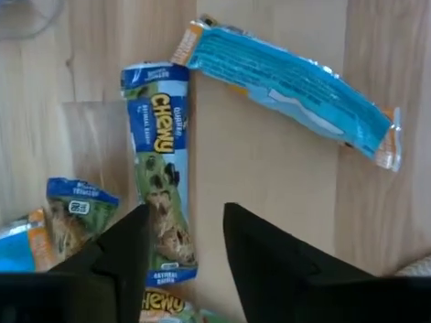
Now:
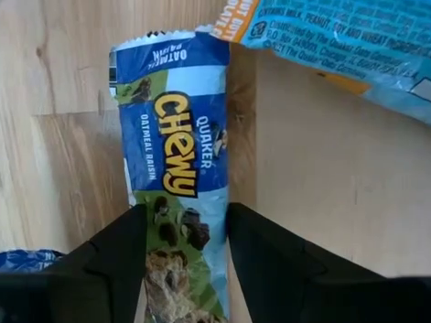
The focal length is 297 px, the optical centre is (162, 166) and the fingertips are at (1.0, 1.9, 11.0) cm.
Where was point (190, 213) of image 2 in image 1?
[169, 166]
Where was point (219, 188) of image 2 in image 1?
[184, 148]
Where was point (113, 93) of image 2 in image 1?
[123, 94]
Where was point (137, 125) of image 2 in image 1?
[139, 111]
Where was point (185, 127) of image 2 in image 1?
[168, 112]
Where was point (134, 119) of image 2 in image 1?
[137, 107]
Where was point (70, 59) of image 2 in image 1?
[87, 68]
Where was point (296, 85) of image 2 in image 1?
[216, 90]
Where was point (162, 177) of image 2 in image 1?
[154, 142]
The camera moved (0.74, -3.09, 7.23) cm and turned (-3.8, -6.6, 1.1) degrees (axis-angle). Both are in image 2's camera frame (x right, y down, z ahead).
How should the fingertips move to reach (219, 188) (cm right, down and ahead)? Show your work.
In image 1: (184, 148)
Lens distortion: small
Without the rotation = (184, 148) rotated by (3.8, 6.6, -1.1) degrees = (219, 127)
Parallax in y = 127 - 188 = -61 px
Pixels from centre = 127 - 166 = -39 px
Depth = (focal length · move down - pixels from centre · move ahead) / parallax = (297 · (-3.09) - (-39) · 7.23) / (-61) = (-917.73 - (-281.97)) / (-61) = -635.76 / (-61) = 10.4 cm
Right of the camera = (x - centre x) · depth / focal length = (219 - 162) · 10.4 / 297 = 2.0 cm
Down from the camera = (y - centre y) · depth / focal length = (188 - 166) · 10.4 / 297 = 0.8 cm
From the fingertips = (right, down, depth) - fingertips = (2.0, 0.8, 10.4) - (1.0, 1.9, 11.0) = (1.0, -1.1, -0.6) cm
Would closing now pinch that exact spot? maybe
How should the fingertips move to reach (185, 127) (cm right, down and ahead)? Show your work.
In image 1: (168, 112)
Lens distortion: small
Without the rotation = (168, 112) rotated by (3.8, 6.6, -1.1) degrees = (202, 90)
Parallax in y = 90 - 127 = -37 px
Pixels from centre = 90 - 166 = -76 px
Depth = (focal length · move down - pixels from centre · move ahead) / parallax = (297 · (-3.09) - (-76) · 7.23) / (-37) = (-917.73 - (-549.48)) / (-37) = -368.25 / (-37) = 10.0 cm
Right of the camera = (x - centre x) · depth / focal length = (185 - 162) · 10.0 / 297 = 0.8 cm
Down from the camera = (y - centre y) · depth / focal length = (127 - 166) · 10.0 / 297 = -1.3 cm
From the fingertips = (right, down, depth) - fingertips = (0.8, -1.3, 10.0) - (1.0, 1.9, 11.0) = (-0.2, -3.2, -1.0) cm
Would closing now pinch that exact spot? no
